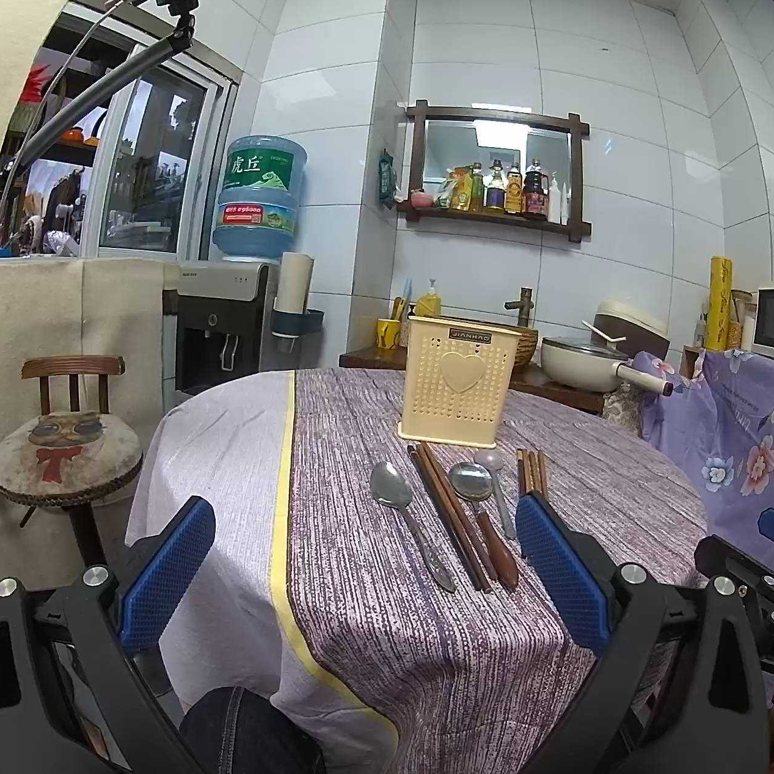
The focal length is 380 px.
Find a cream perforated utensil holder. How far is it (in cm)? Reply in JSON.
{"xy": [457, 367], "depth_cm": 44.7}
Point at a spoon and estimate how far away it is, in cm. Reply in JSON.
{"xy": [389, 488], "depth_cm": 32.0}
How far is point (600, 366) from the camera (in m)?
0.863
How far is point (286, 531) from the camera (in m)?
0.259
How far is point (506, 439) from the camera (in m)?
0.503
